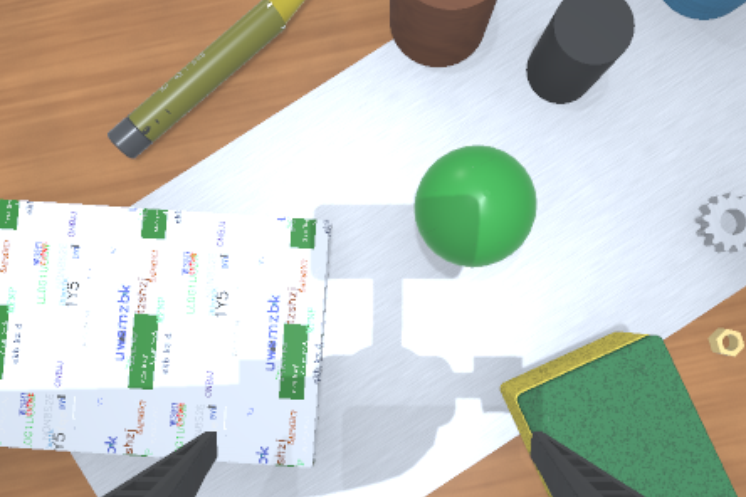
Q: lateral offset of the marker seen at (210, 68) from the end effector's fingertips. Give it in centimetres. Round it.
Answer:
Best guess: 8 centimetres to the left.
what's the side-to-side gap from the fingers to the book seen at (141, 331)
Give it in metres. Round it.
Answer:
About 0.12 metres to the left.
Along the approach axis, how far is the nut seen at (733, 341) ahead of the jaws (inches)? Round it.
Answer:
I'd say 5 inches.
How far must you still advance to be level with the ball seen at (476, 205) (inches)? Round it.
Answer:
Roughly 3 inches ahead of the tips.
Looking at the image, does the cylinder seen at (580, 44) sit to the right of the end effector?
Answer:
yes
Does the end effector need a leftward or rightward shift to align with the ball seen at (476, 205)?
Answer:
Hmm, right.
